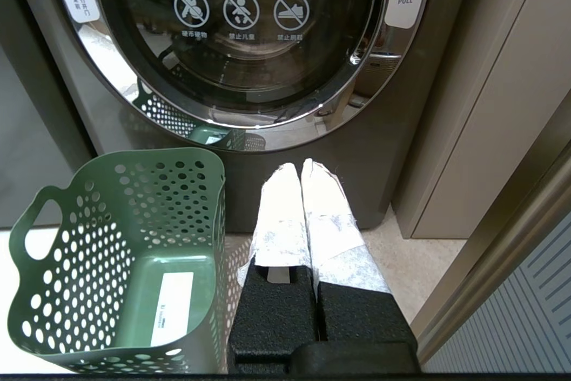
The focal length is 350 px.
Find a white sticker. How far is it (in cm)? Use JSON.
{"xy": [169, 330], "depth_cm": 72.0}
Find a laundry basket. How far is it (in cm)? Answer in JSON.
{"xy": [119, 304], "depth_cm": 73.6}
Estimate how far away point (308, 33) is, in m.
0.539
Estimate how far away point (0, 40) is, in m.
0.579
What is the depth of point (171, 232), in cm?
81.6
